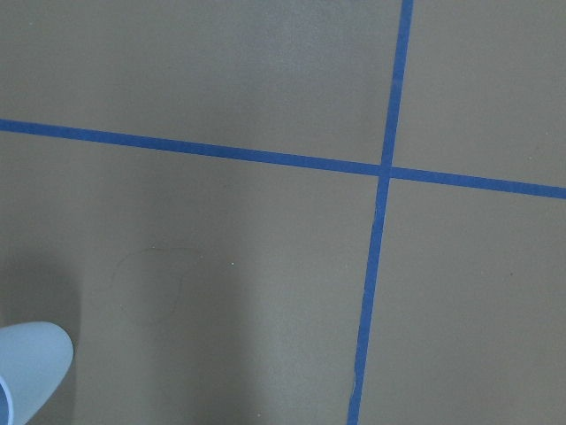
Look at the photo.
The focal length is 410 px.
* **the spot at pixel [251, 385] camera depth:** 37.0 cm
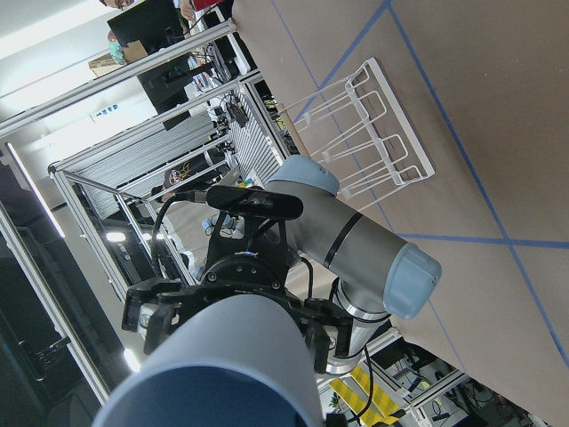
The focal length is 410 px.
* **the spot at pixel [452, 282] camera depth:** 85.6 cm
